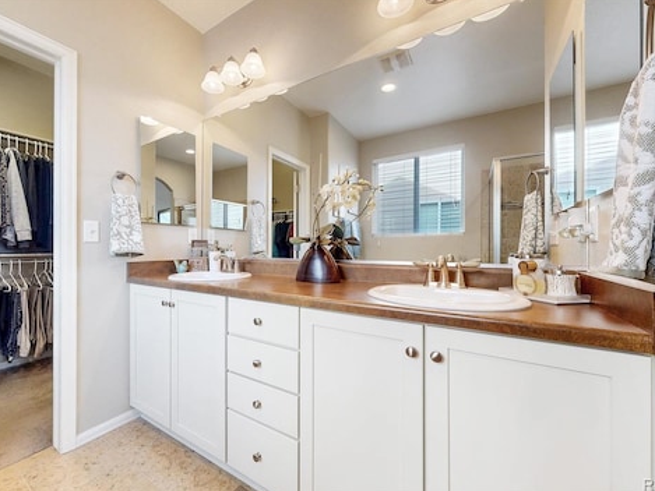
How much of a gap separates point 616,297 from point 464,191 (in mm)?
696

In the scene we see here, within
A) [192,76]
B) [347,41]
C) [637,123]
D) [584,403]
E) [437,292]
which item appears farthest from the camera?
[192,76]

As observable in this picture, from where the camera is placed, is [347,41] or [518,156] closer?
[518,156]

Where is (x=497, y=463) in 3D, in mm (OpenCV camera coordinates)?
(409, 546, 839)

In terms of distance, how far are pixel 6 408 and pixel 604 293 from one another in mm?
3022

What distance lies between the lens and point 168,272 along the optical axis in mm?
1903

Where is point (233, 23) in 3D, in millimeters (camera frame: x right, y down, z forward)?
(-666, -1527, 2044)

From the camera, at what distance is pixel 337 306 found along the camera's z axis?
102 centimetres

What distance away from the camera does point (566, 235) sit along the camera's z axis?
1165mm

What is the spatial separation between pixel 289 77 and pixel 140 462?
2.22 m

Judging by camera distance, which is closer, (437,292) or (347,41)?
(437,292)

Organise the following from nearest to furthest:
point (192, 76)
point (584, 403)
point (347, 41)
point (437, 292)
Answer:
point (584, 403) < point (437, 292) < point (347, 41) < point (192, 76)

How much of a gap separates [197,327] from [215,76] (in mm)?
1649

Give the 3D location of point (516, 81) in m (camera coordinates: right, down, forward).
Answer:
(0.74, -0.67, 1.39)

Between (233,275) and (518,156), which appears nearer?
(518,156)

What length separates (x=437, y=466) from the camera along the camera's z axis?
0.90 meters

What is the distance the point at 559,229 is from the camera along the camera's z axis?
51.6 inches

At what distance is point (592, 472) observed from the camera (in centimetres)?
76

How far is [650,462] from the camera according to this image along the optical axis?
2.36ft

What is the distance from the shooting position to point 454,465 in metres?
0.88

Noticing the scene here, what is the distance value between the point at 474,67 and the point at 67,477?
8.39 ft

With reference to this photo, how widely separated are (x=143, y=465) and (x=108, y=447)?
0.91 feet

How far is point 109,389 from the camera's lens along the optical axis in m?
1.58
